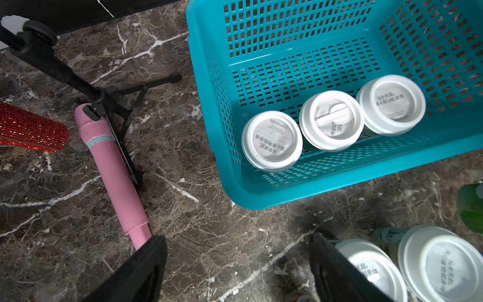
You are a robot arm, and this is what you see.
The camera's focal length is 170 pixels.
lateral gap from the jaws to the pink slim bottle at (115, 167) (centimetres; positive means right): -18
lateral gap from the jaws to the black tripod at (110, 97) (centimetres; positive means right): -17
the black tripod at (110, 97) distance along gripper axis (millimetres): 171
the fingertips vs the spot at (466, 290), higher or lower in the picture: higher
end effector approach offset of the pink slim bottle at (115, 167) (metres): 0.15
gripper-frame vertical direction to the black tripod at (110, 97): up
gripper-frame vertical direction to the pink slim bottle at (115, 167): down
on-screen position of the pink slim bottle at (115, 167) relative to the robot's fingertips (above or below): above
